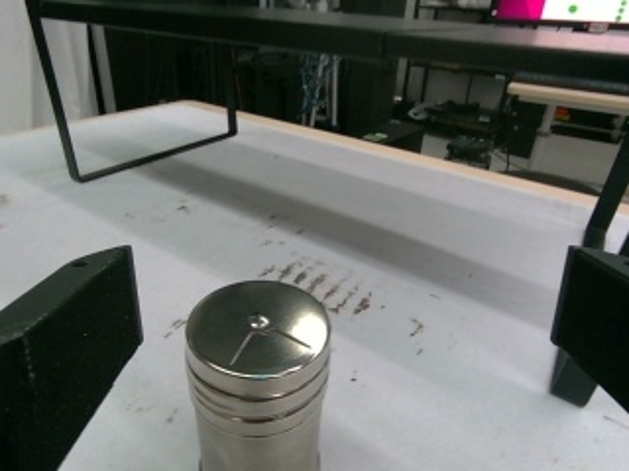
Question: please estimate depth for the small steel canister
(Unit: cm)
Answer: 10.3 centimeters

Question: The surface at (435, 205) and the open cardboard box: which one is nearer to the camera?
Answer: This image doesn't seem to have an open cardboard box in it.

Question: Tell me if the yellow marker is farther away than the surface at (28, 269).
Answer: I'd need a view that shows the yellow marker, and this one doesn't.

